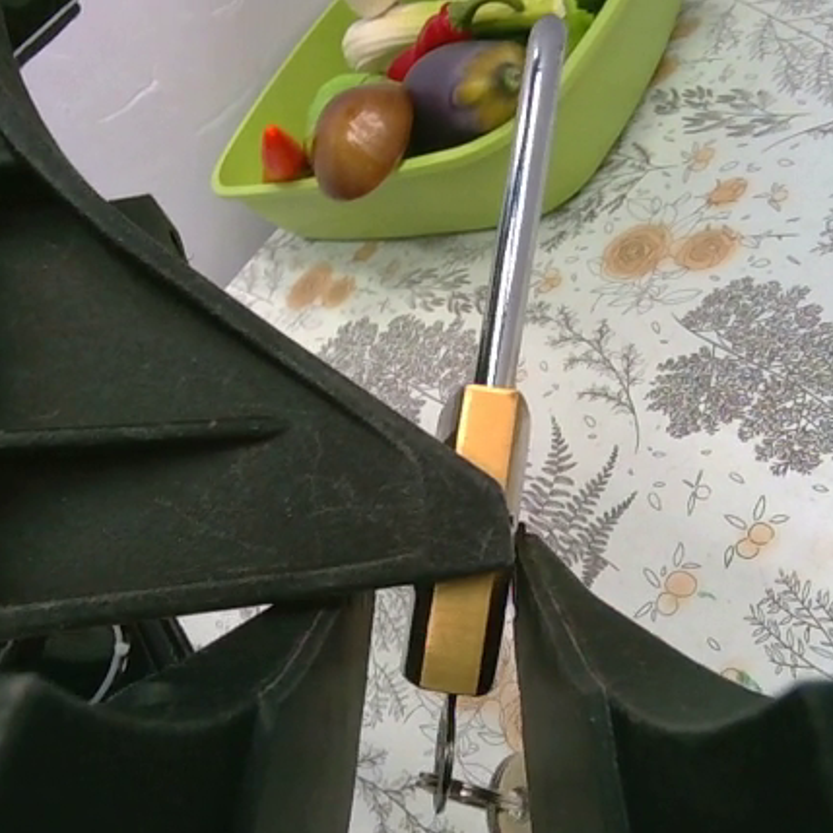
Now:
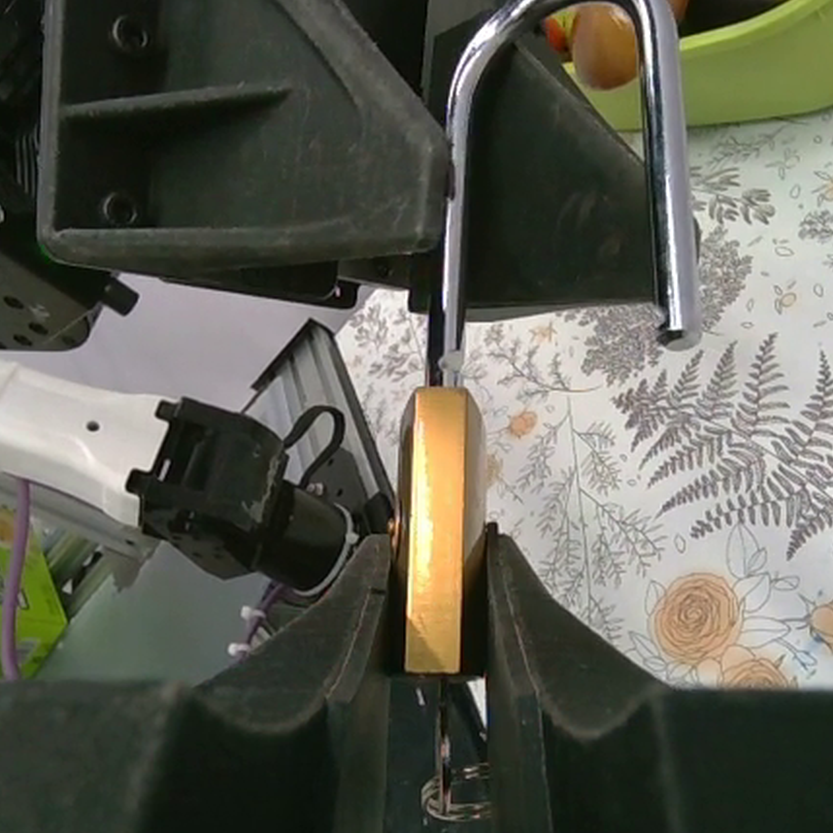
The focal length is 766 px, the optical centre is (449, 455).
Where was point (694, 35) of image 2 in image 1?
[417, 157]
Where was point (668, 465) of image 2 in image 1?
hidden
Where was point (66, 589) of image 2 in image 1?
out of view
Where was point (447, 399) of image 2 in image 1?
moved
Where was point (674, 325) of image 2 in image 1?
moved
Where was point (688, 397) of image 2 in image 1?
hidden
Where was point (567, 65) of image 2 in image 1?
[311, 179]
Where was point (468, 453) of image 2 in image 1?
moved
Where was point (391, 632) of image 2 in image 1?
on the gripper
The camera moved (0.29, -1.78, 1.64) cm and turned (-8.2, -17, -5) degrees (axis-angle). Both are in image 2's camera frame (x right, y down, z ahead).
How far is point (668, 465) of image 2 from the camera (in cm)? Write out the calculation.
Match in image 1: hidden, so can't triangulate
Depth by eye: about 36.5 cm
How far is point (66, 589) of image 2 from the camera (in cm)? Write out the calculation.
Match in image 1: out of view, so can't triangulate
Depth by eye: about 90.0 cm
